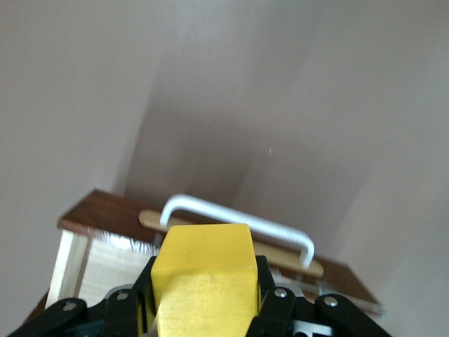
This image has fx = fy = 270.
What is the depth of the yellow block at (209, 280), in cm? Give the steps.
Actual size ~ 4.9 cm
Endpoints: (152, 282), (257, 280)
Size in pixels = sqrt((257 - 152)**2 + (282 - 280)**2) = 105 px
Depth = focal length * actual size / size in pixels = 270 * 4.9 / 105 = 12.6 cm
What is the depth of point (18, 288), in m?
0.451
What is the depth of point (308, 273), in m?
0.277
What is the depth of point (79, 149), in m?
0.386
